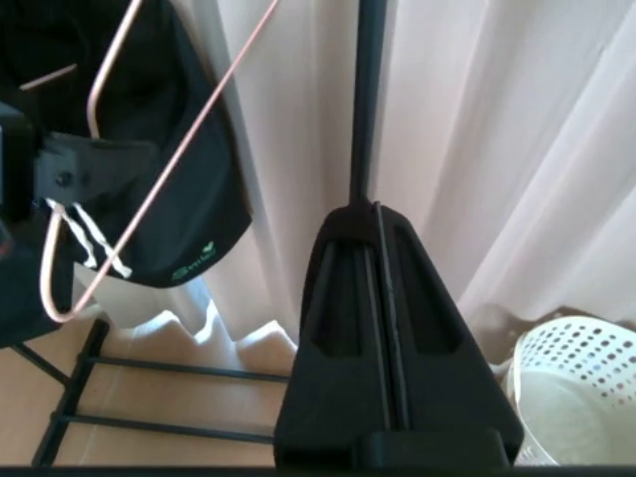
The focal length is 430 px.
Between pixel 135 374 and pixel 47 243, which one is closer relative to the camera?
pixel 47 243

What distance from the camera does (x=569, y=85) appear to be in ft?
1.672

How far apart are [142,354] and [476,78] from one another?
1.169 m

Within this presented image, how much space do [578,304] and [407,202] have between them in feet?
1.645

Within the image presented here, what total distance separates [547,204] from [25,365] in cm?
142.7

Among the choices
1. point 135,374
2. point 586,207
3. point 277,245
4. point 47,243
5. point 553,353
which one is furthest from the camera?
point 135,374

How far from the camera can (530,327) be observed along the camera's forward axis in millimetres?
1008

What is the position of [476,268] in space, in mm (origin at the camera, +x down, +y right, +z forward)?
(59, 315, 842)

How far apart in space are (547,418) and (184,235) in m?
1.060

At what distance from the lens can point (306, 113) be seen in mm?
665

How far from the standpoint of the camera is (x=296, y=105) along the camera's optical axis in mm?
644

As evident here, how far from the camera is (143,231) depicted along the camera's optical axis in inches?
24.50

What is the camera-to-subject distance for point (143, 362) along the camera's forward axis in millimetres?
1274

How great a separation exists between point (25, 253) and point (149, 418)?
0.855m

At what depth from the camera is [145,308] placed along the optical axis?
127.0 cm

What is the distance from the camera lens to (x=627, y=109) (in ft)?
1.749

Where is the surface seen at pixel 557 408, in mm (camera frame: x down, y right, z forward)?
(462, 649, 1132)

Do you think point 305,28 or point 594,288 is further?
point 594,288

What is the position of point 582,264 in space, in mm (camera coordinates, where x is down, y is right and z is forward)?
(49, 500, 788)

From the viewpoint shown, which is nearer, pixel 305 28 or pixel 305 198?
pixel 305 28

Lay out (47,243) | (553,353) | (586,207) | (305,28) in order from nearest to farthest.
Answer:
(47,243) < (305,28) < (586,207) < (553,353)

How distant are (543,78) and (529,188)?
0.180 meters

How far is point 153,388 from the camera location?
1237 millimetres
